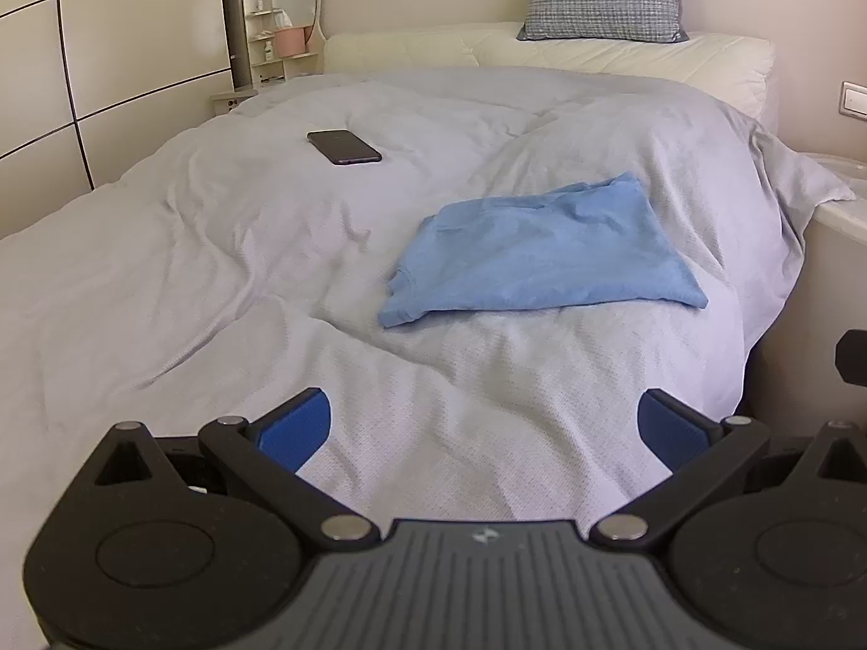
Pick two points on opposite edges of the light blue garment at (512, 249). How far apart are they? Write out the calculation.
Real span ~ 27.7 cm
Edge pixels: (402, 256), (668, 240)
Span in the image = sqrt((668 - 402)**2 + (256 - 240)**2) = 266 px
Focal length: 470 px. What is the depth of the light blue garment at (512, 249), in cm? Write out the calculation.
Depth = focal length * real span / span in the image = 470 * 27.7 / 266 = 48.9 cm
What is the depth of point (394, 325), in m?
0.396
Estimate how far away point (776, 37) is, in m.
0.829
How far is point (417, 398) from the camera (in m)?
0.320
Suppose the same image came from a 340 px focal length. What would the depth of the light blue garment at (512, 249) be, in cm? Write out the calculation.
Depth = focal length * real span / span in the image = 340 * 27.7 / 266 = 35.4 cm
